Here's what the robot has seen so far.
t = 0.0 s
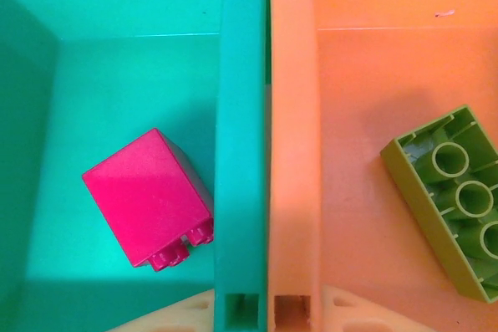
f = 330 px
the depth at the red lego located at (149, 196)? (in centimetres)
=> 11.2 cm
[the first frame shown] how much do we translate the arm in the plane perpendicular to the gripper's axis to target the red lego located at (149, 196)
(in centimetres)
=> left: 4.1 cm / up: 1.9 cm
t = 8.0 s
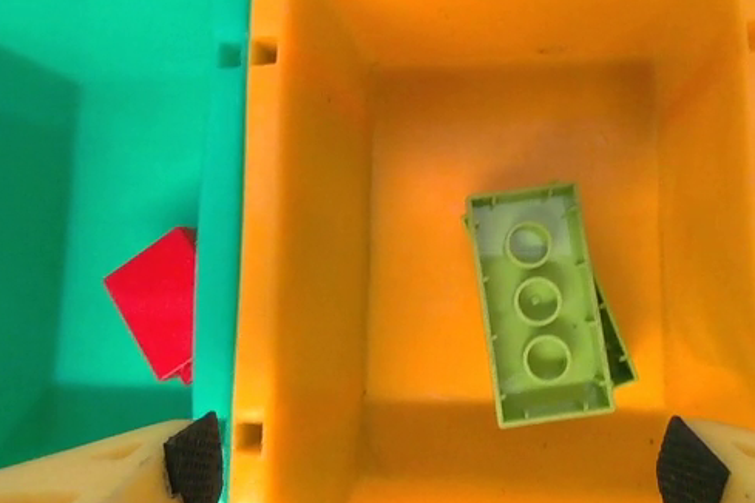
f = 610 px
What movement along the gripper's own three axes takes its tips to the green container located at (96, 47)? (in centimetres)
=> left: 11.5 cm / up: 3.7 cm / forward: 14.2 cm
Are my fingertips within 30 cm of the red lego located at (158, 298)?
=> yep
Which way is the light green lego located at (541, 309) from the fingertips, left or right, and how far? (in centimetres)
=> right: 3.0 cm
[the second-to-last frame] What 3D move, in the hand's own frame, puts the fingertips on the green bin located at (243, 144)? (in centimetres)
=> left: 0.5 cm / up: 5.0 cm / back: 0.6 cm
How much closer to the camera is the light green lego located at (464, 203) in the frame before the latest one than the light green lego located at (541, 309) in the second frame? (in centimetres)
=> 4.2 cm
